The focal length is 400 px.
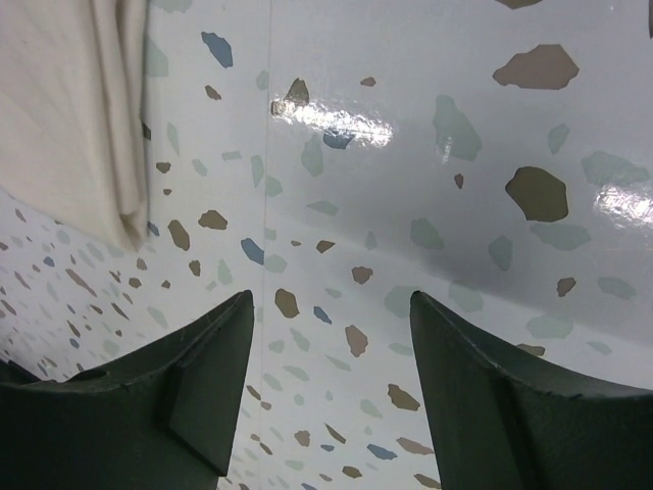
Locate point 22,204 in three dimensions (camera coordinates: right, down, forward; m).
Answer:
(-0.221, -0.033, 0.281)

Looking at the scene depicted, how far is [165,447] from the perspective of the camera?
0.238 feet

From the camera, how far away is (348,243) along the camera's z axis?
0.172 m

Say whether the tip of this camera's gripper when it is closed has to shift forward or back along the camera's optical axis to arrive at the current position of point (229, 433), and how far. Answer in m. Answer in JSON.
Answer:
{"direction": "back", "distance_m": 0.034}

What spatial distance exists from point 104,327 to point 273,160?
248 millimetres

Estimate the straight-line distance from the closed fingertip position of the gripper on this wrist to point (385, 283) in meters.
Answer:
0.034

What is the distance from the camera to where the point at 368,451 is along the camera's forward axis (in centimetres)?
24.7

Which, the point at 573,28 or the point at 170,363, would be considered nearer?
the point at 170,363

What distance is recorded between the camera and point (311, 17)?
0.429 ft

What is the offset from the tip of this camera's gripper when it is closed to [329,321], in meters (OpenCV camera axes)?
(-0.001, 0.017, 0.053)

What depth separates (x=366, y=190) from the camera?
0.507 ft

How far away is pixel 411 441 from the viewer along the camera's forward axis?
0.223 meters

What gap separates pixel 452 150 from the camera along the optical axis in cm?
13.3

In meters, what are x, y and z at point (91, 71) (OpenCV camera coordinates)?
(-0.110, -0.081, 0.179)

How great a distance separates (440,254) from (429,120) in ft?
0.167

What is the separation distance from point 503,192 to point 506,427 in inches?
3.42

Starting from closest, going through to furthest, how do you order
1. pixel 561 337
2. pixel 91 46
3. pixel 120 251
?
pixel 561 337 → pixel 91 46 → pixel 120 251

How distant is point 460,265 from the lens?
15.4 cm

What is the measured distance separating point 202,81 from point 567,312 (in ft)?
0.547

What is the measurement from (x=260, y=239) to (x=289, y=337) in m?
0.062

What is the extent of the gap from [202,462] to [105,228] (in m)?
0.183

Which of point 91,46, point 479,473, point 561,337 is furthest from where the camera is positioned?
point 91,46

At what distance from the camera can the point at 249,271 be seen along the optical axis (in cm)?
20.9

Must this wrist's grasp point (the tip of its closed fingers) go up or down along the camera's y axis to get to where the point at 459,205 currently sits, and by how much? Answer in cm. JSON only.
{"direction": "up", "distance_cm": 3.4}

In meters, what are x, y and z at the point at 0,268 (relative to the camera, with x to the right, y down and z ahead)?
(-0.303, 0.016, 0.360)

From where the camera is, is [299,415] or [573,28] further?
[299,415]
